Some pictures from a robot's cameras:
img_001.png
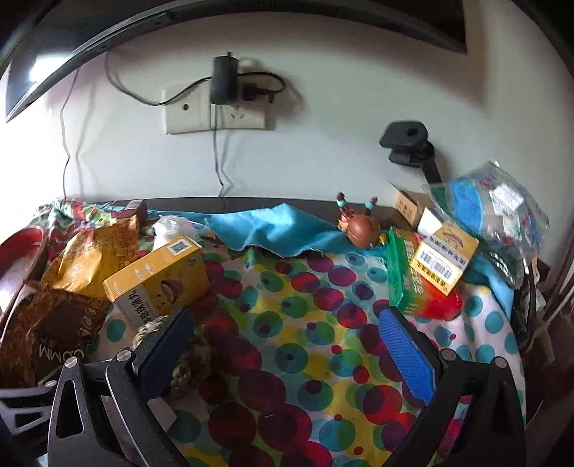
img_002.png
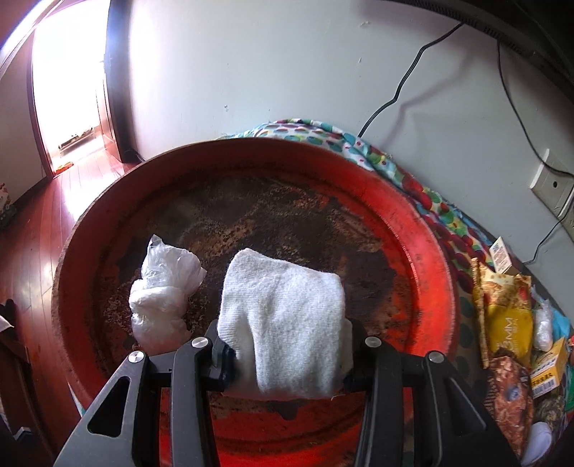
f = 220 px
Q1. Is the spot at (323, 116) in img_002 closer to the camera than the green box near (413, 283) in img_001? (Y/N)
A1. N

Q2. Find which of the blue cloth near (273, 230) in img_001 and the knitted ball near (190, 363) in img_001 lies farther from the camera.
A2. the blue cloth

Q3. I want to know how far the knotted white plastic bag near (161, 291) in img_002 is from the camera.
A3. 10.9cm

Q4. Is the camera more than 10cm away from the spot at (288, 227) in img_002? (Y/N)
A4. Y

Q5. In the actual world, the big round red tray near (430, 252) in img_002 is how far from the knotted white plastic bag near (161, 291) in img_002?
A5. 20.8cm

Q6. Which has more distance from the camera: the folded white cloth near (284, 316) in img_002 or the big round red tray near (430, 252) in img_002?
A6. the big round red tray

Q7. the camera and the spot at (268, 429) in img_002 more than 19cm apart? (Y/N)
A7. N

